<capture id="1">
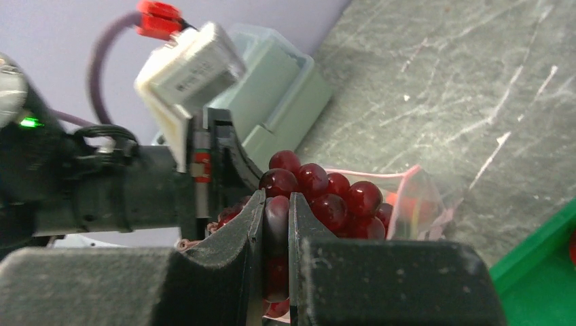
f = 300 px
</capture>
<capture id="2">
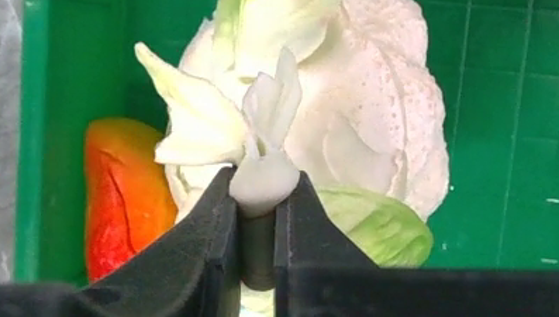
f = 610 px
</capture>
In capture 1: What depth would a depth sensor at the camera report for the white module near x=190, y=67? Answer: About 5.2 in.
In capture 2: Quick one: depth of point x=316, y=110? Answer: Around 6.9 in.
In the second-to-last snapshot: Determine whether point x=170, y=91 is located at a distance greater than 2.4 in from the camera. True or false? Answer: True
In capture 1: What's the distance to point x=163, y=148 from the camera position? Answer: It's about 7.5 in away.
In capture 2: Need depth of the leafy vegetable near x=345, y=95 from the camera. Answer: Roughly 7.0 in.
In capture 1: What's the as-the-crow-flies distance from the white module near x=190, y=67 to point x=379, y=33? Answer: About 24.7 in.
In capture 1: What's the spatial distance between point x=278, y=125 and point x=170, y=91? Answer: That's roughly 18.1 in.
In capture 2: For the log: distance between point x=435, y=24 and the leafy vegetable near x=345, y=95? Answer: I'd say 4.2 in.
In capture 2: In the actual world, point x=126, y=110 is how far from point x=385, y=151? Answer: They're about 6.1 in apart.
